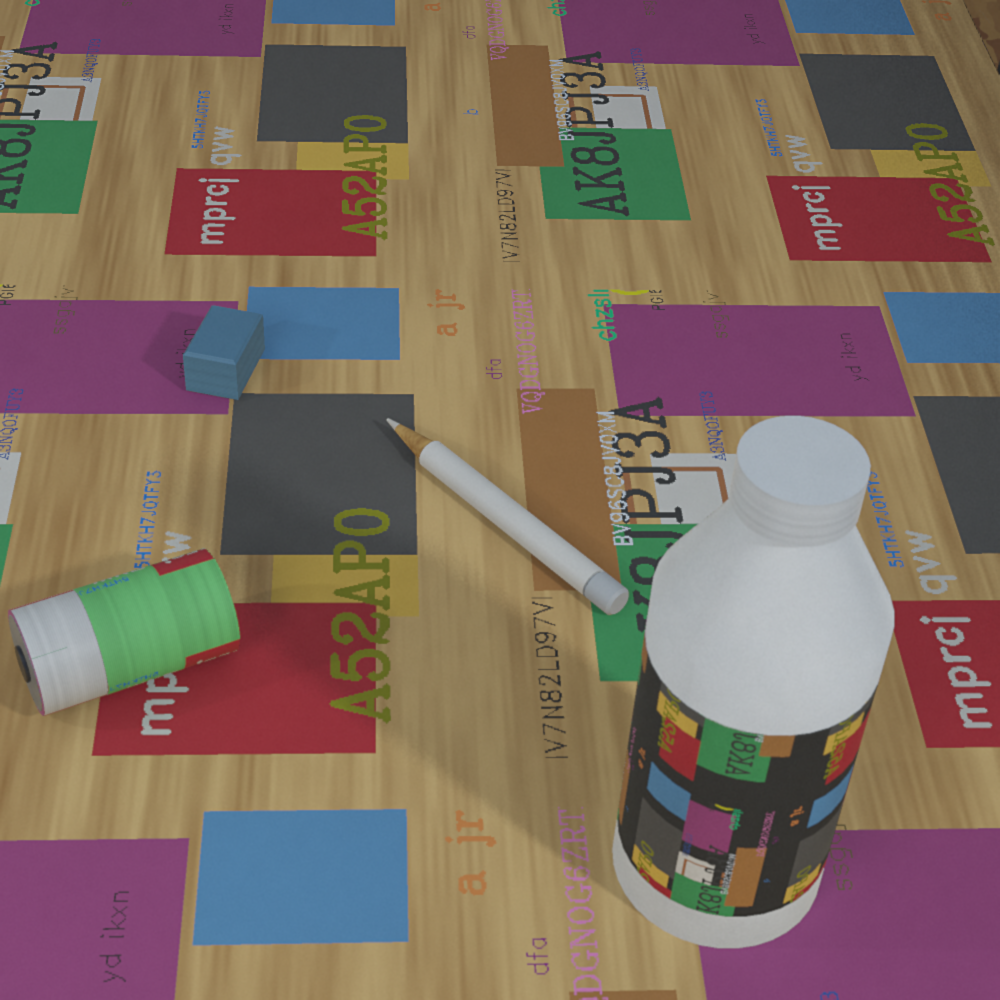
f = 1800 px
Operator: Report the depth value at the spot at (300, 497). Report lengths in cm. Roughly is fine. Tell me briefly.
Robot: About 61 centimetres.
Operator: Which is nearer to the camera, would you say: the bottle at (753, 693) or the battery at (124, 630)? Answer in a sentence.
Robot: It looks like the bottle is nearer.
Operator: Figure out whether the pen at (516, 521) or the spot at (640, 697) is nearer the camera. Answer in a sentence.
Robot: The spot at (640, 697) is closest.
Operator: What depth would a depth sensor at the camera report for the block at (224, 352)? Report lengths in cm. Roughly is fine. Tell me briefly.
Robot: Maybe 64 centimetres.
